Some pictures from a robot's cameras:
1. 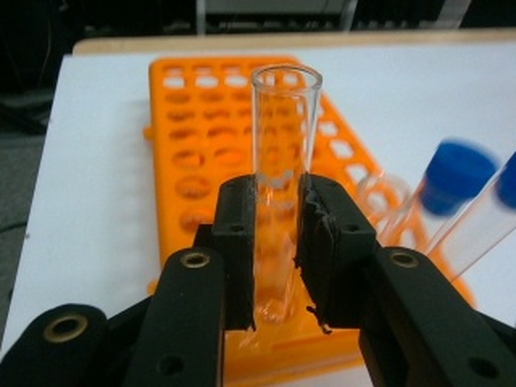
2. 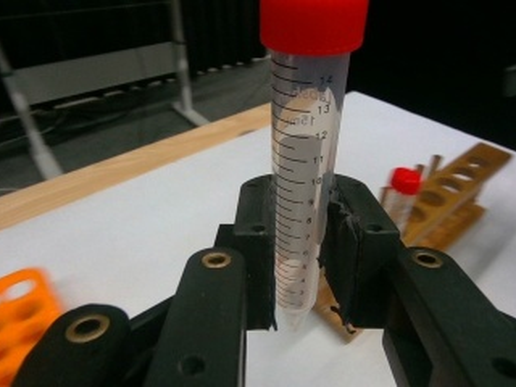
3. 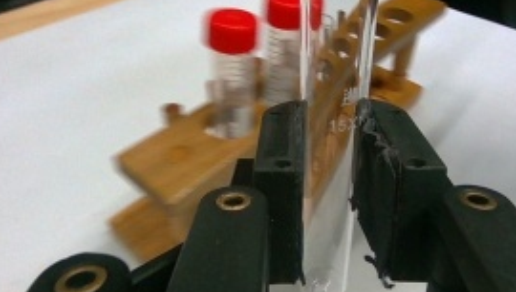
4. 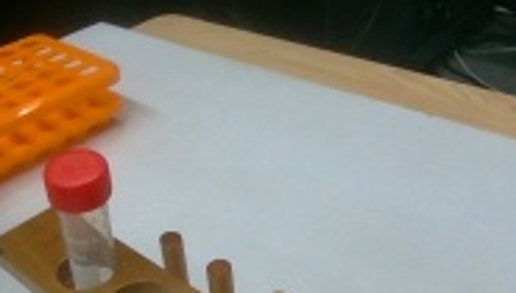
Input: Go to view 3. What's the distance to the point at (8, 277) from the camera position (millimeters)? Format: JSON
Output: {"answer_mm": 224}
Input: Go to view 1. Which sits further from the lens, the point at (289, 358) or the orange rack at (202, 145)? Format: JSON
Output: {"answer": "orange rack at (202, 145)"}
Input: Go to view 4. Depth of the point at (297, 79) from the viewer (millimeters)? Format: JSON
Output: {"answer_mm": 527}
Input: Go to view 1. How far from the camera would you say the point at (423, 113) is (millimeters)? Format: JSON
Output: {"answer_mm": 353}
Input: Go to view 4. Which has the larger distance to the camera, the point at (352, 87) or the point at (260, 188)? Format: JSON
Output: {"answer": "point at (352, 87)"}
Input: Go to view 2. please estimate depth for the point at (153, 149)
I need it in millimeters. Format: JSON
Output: {"answer_mm": 545}
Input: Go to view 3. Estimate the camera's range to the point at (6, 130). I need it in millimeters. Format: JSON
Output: {"answer_mm": 304}
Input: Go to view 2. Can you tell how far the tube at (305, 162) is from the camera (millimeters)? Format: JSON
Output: {"answer_mm": 78}
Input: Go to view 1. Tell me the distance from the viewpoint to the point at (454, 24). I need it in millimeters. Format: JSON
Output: {"answer_mm": 2506}
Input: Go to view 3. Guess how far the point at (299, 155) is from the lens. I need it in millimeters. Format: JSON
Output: {"answer_mm": 80}
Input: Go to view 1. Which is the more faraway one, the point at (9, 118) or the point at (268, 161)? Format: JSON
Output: {"answer": "point at (9, 118)"}
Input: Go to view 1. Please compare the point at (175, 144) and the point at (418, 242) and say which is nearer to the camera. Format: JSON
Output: {"answer": "point at (418, 242)"}
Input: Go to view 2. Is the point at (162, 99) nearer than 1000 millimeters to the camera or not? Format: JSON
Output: {"answer": false}
